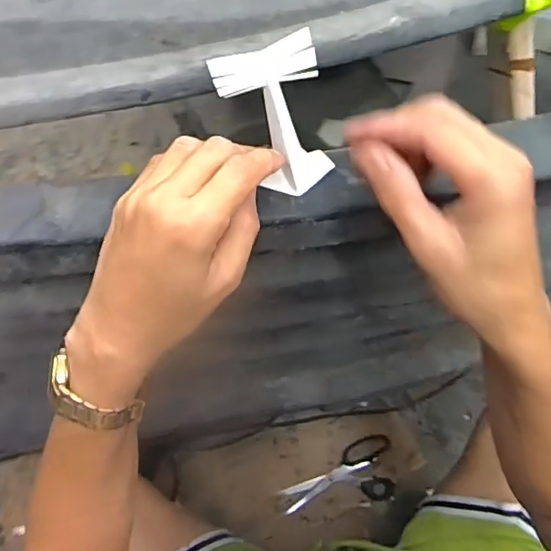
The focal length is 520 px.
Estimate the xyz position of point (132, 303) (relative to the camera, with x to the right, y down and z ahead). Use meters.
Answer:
(-0.073, 0.014, 0.266)

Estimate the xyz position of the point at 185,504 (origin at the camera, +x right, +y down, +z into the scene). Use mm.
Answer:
(-162, 411, 934)

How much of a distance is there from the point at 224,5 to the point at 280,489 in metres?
0.851

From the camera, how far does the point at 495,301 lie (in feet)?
0.815

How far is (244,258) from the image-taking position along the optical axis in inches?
11.11

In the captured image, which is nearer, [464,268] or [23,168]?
[464,268]

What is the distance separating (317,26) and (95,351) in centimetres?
21.4

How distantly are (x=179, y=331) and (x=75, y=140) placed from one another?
105.7 centimetres

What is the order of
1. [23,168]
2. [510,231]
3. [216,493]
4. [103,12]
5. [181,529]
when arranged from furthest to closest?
[23,168] > [216,493] > [181,529] > [103,12] > [510,231]

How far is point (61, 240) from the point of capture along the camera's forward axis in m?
0.299

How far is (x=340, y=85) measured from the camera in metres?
1.165

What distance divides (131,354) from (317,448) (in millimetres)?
746

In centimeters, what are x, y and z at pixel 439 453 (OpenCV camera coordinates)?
(30.5, 33.0, 96.5)

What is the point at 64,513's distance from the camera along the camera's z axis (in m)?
0.353

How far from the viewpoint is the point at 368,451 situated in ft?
3.097

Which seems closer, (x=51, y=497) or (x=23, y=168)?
(x=51, y=497)

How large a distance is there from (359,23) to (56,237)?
0.678ft

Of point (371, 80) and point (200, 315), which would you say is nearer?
point (200, 315)

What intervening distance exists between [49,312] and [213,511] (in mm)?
706

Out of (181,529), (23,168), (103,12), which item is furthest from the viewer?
(23,168)

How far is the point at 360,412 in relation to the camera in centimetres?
95.9

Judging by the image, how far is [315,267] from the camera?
1.221 feet

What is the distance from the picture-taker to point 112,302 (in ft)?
0.889
